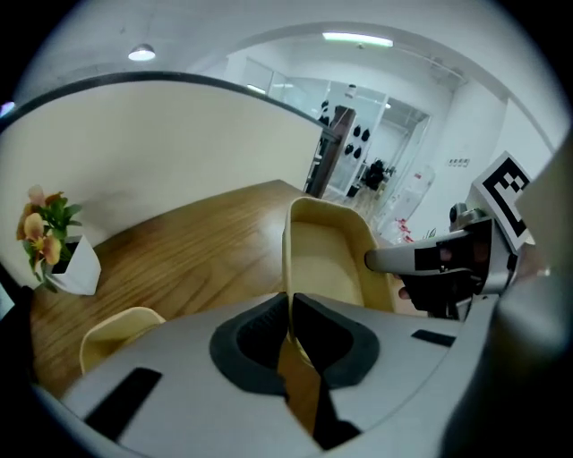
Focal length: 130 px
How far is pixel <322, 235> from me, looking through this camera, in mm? About 173 millimeters
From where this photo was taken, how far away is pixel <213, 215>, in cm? About 26.8 centimeters
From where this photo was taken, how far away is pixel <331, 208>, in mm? About 166 millimeters
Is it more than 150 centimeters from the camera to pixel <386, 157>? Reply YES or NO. YES
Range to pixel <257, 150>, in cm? About 35.8 centimeters
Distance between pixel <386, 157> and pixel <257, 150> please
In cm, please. About 515.6 centimeters
